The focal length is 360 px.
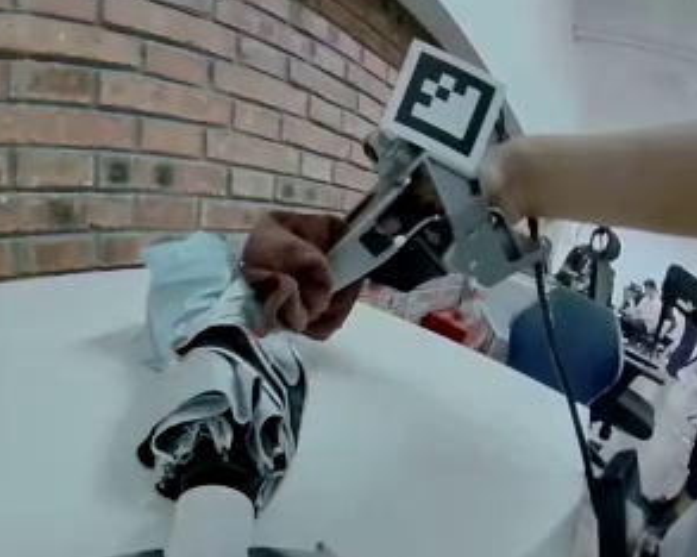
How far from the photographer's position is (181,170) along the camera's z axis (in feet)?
1.823

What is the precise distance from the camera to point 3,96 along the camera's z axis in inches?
12.04

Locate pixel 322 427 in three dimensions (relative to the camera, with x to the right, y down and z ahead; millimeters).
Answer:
(-14, 101, 238)

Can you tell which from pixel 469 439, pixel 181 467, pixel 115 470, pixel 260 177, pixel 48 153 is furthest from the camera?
pixel 260 177

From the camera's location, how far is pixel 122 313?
33.5 cm

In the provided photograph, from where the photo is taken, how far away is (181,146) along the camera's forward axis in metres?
0.547

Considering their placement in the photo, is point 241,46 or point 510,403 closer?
point 510,403

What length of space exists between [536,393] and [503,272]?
0.732 ft

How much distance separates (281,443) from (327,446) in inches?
3.49

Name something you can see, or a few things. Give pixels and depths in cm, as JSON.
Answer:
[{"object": "folded umbrella", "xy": [229, 405], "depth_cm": 13.1}]

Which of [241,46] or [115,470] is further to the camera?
[241,46]

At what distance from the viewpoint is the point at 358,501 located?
0.180 metres

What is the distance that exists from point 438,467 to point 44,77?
601 mm

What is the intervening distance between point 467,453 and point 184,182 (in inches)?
21.74

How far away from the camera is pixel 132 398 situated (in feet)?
0.659

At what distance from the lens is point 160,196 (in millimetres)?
533

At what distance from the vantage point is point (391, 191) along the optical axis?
0.839 ft

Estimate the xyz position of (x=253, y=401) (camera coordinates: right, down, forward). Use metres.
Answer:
(-0.037, 0.050, 0.140)
